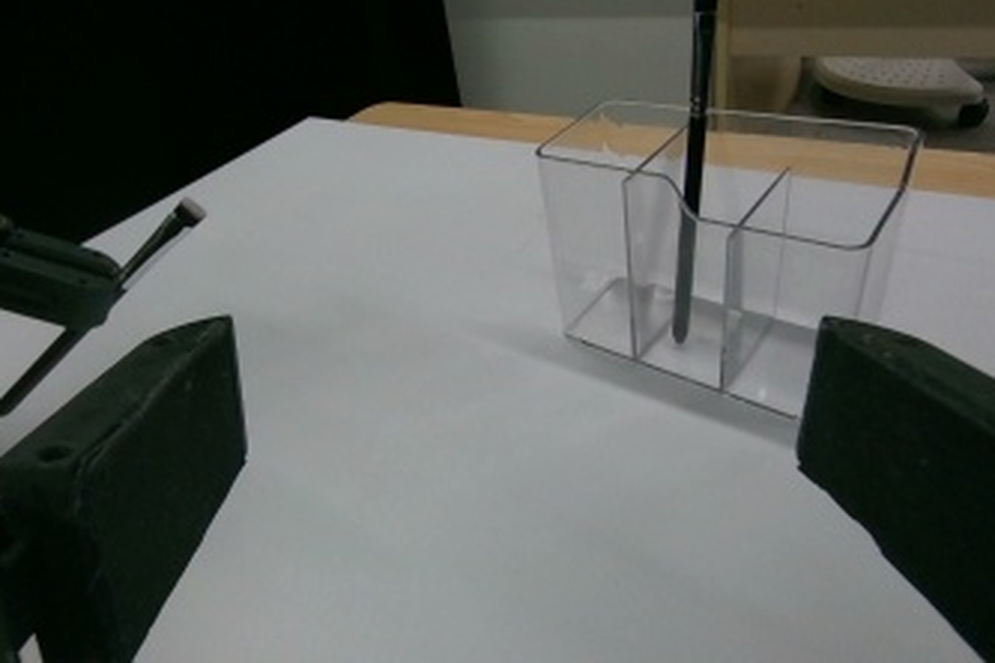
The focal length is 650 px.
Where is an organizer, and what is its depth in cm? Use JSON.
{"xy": [796, 219], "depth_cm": 26.6}
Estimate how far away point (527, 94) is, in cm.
172.4
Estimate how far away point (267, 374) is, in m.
0.35
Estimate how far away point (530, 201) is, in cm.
44.7
